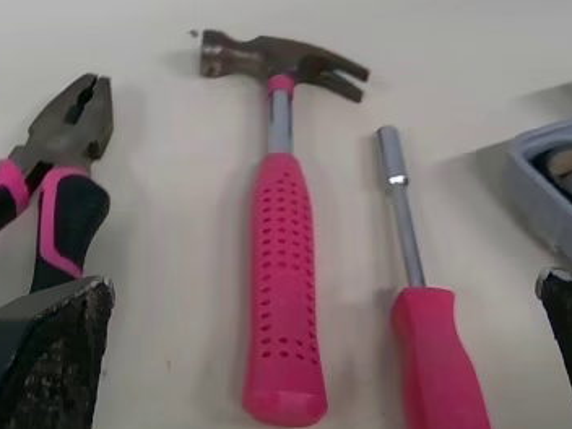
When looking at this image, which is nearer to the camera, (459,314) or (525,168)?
(459,314)

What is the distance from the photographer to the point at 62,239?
0.18 metres

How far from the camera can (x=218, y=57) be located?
0.27m

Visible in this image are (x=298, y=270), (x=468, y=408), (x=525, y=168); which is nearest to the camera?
(x=468, y=408)

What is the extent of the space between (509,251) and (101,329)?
166 millimetres

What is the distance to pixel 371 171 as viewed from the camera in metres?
0.24

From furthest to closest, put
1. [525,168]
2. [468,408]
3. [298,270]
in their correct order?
[525,168] → [298,270] → [468,408]

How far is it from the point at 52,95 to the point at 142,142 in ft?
0.15

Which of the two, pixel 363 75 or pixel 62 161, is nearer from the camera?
pixel 62 161

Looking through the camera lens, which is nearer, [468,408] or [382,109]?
[468,408]

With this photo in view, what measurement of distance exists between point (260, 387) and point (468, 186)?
0.12 meters

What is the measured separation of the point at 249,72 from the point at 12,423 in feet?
0.74

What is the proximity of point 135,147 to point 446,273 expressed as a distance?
0.12 m

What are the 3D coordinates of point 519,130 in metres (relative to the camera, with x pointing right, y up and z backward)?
(0.099, 0.036, -0.276)

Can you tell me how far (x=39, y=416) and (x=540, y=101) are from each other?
27.3cm

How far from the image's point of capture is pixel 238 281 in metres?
0.20

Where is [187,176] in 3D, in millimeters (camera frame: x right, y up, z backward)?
(-35, 14, -230)

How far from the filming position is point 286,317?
7.14 inches

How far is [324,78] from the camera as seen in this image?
0.28 meters

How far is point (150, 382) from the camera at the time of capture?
172 millimetres

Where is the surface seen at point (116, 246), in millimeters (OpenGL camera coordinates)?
(-54, -10, -202)

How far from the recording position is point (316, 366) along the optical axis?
0.17 m

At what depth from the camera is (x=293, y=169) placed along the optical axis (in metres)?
0.23
